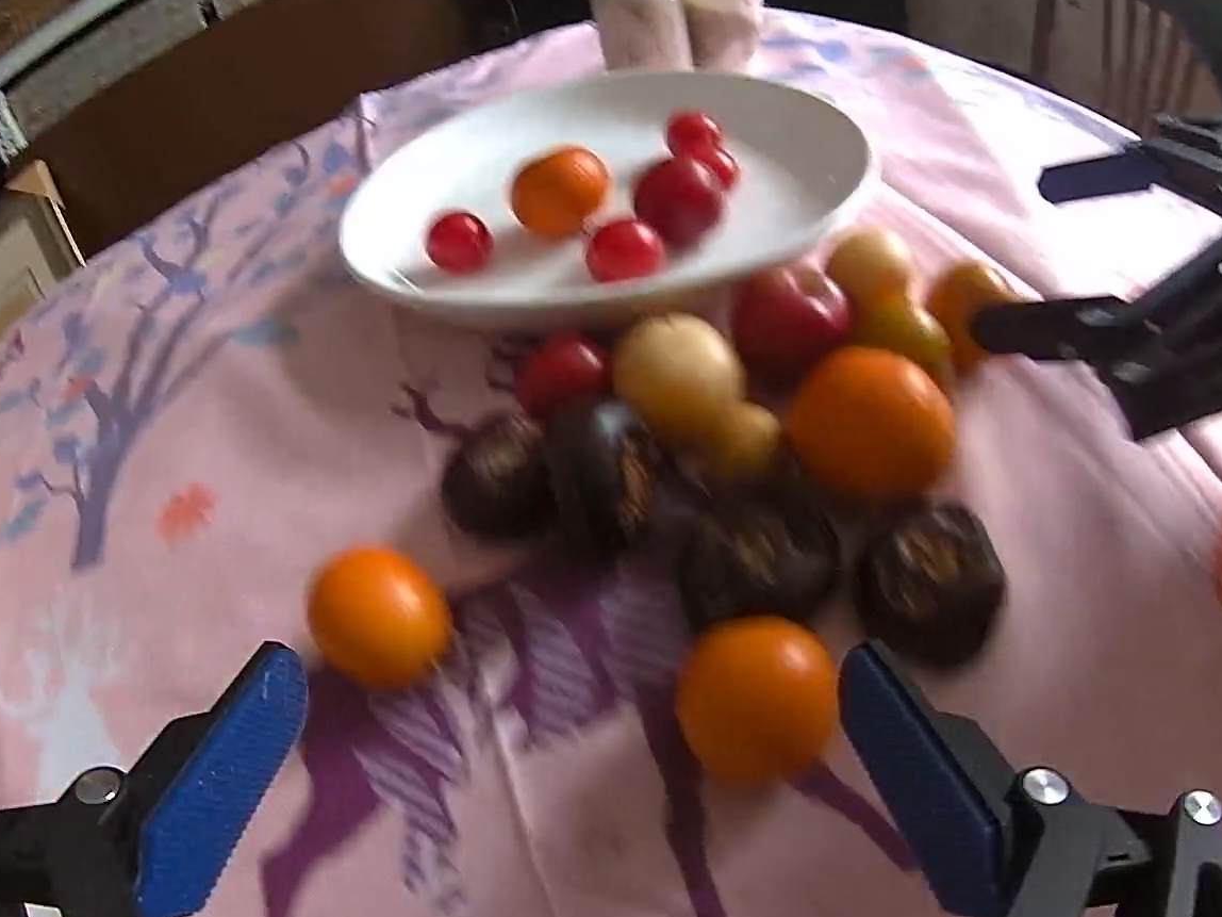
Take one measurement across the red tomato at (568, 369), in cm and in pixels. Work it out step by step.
True span ~ 3.2 cm
Opposite edges: (516, 391), (607, 354)
Apparent span = sqrt((607 - 516)**2 + (391 - 354)**2) = 98 px
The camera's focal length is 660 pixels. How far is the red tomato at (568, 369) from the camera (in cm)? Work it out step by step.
Distance from the camera = focal length * true span / apparent span = 660 * 3.2 / 98 = 21.6 cm
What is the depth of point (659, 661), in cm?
16.4
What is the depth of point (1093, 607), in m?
0.136
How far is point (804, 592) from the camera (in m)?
0.150
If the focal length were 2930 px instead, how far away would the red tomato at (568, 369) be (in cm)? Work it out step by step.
Distance from the camera = focal length * true span / apparent span = 2930 * 3.2 / 98 = 95.7 cm
